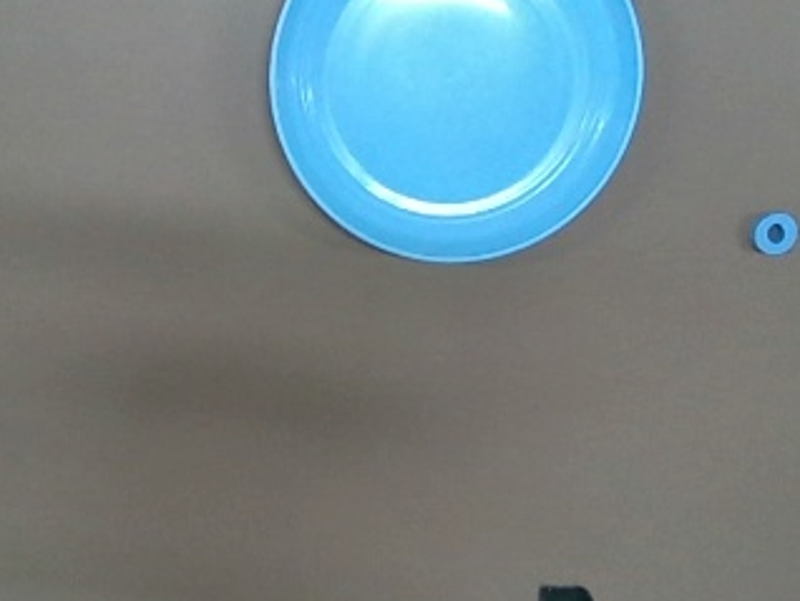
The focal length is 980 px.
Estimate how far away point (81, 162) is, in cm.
53.7
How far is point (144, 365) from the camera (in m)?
0.562
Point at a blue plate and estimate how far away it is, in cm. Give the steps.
Position in the image: (454, 79)
Edge pixels: (270, 72), (642, 72)
Apparent span = 642 - 270 = 372 px
Real span ≈ 19.8 cm
Distance from the camera = focal length × real span / apparent span = 980 × 19.8 / 372 = 52.2 cm
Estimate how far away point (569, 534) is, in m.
0.594
